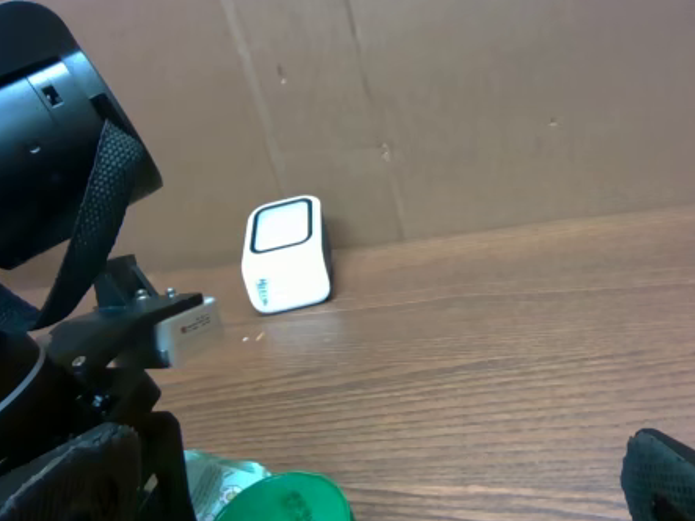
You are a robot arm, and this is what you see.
Question: Camera-to-surface at column 76, row 234 range? Round it.
Answer: 17cm

Question: Checking: how far is the surface at column 507, row 51 from my camera right now? Round it.
Answer: 52cm

Question: Which is nearer to the camera, would you say: the surface at column 254, row 397 or the surface at column 171, row 102?
Answer: the surface at column 254, row 397

Question: Is it the surface at column 650, row 471 or the surface at column 121, row 120 that's farther from the camera?
Answer: the surface at column 121, row 120

Question: What's the distance to the surface at column 585, row 262 from the camera position? Round it.
Answer: 48cm

Question: how far between the surface at column 76, row 234 and the surface at column 254, row 397
Round it.
Answer: 29cm

Question: So how far is the surface at column 650, row 471 from the surface at column 585, row 262? Round it.
Answer: 44cm

